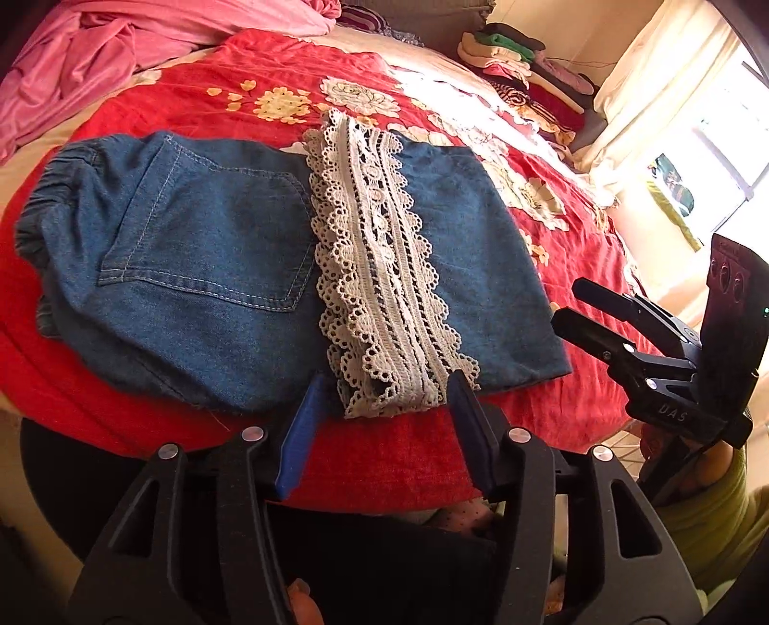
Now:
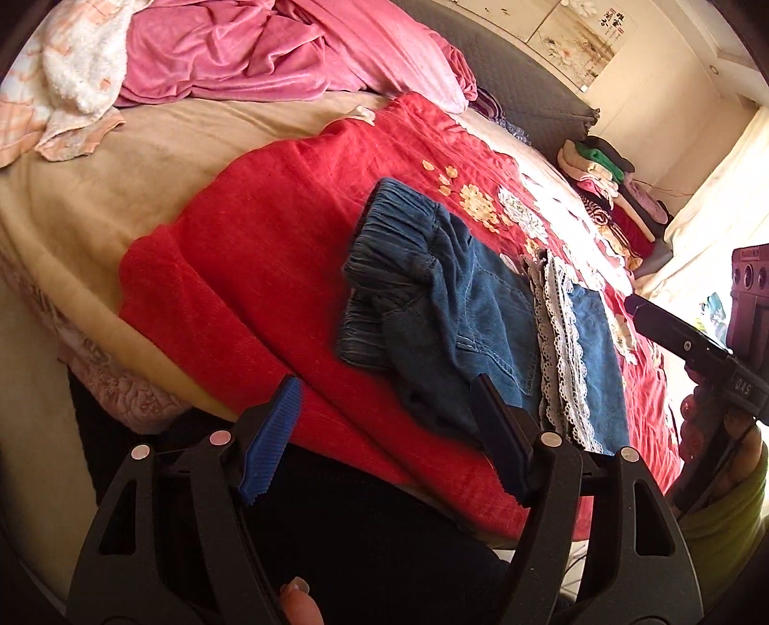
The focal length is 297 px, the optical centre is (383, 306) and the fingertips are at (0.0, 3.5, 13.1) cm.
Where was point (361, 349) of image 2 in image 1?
[45, 322]
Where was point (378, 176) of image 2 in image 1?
[144, 130]
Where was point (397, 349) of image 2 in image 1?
[53, 312]
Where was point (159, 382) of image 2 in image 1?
out of view
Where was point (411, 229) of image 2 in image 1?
[53, 187]
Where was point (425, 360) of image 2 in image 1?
[63, 315]
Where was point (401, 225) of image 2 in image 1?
[44, 190]
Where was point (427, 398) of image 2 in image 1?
[84, 356]
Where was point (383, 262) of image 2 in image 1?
[23, 237]
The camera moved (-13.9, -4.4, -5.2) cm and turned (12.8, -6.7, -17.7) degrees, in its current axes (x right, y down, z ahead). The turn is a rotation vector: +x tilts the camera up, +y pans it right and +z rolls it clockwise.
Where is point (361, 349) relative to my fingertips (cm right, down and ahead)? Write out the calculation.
Same point in image 1: (45, 322)
Lens distortion: too large to triangulate
Depth by eye ~ 13.8 cm
Right of the camera = (x - centre x) * depth / focal length = (361 - 383) * 13.8 / 297 = -1.0 cm
Down from the camera = (y - centre y) * depth / focal length = (349 - 306) * 13.8 / 297 = 2.0 cm
From the fingertips = (right, down, depth) - fingertips = (-1.0, 2.0, 13.8) - (0.0, 3.5, 13.1) = (-1.0, -1.5, 0.7) cm
Is that point where the fingertips would close? maybe
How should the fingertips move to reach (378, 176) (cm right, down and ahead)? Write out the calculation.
Same point in image 1: (144, 130)
Lens distortion: too large to triangulate
Depth by eye ~ 27.9 cm
Right of the camera ~ -0.5 cm
Down from the camera ~ -13.1 cm
From the fingertips = (right, down, depth) - fingertips = (-0.5, -13.1, 27.9) - (0.0, 3.5, 13.1) = (-0.5, -16.6, 14.8) cm
Is that point where the fingertips would close? no
